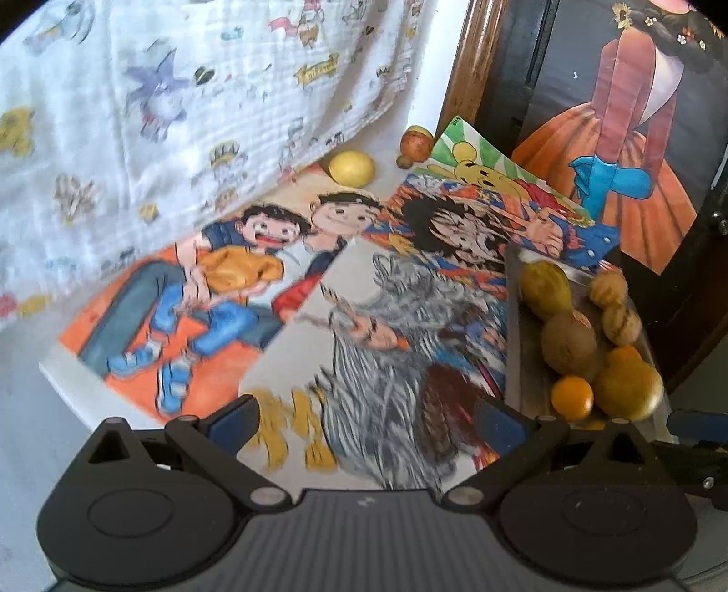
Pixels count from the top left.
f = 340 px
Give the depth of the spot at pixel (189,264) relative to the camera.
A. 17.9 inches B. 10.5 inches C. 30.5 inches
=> B.
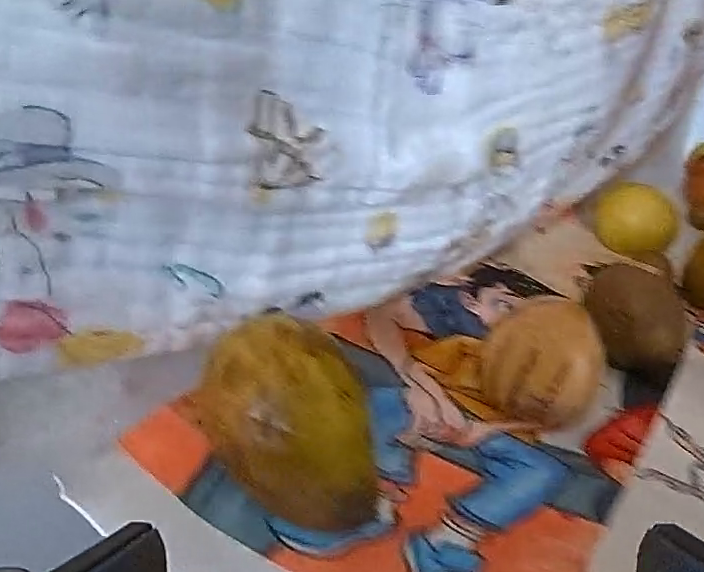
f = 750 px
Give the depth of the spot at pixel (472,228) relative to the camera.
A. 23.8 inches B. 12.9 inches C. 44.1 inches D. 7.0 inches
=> B.
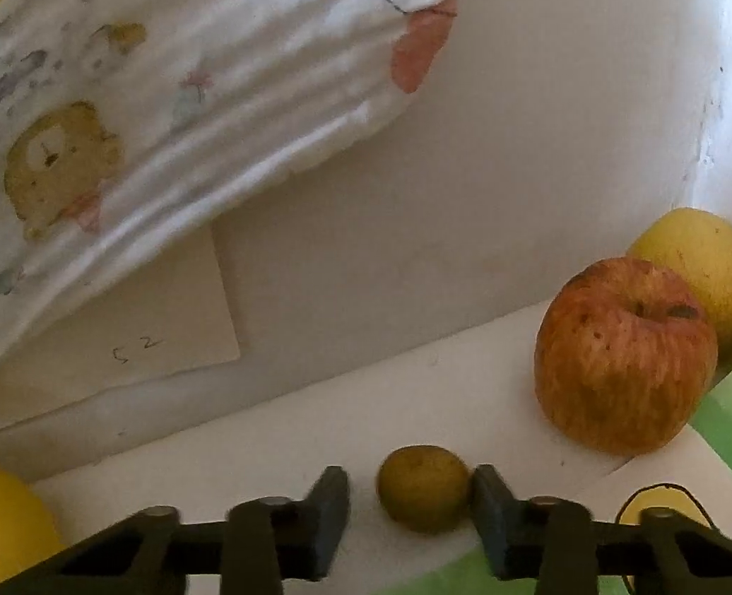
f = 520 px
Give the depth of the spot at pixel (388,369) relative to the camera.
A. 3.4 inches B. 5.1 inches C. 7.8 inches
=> C.
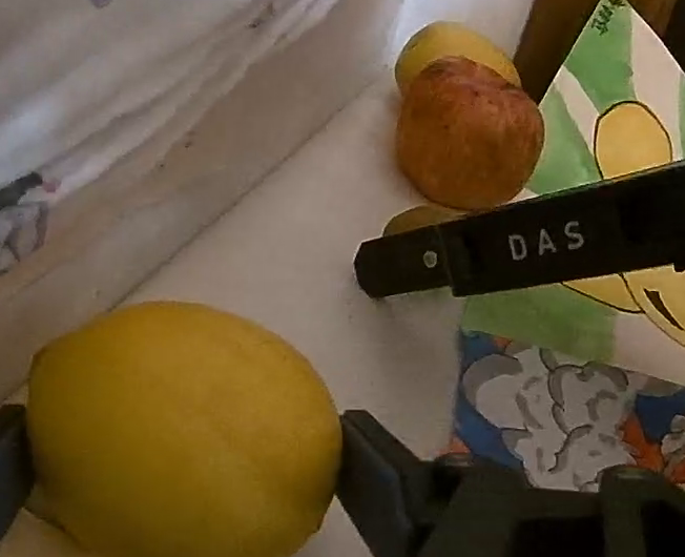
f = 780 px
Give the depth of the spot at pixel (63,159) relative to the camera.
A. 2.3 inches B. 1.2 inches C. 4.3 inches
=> C.
